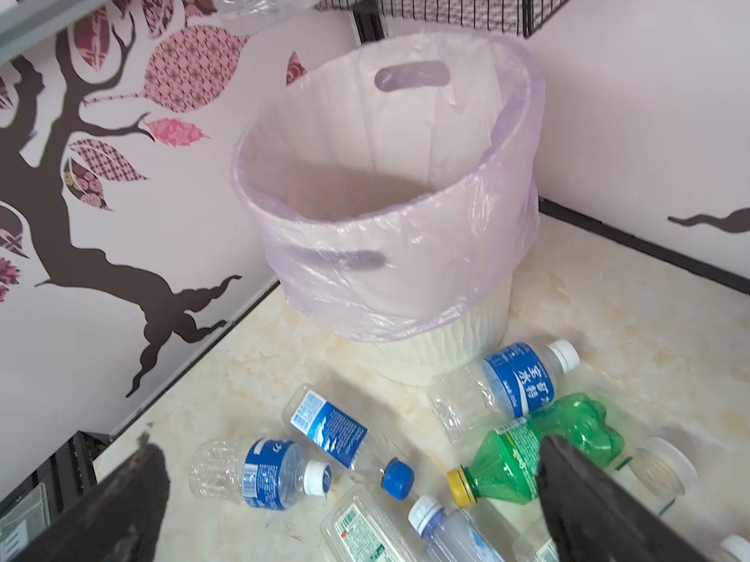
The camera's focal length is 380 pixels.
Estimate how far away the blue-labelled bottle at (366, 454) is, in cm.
41.0
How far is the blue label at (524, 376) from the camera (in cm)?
37.2
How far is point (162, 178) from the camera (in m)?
0.536
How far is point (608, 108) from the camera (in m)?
0.462
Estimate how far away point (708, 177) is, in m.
0.430
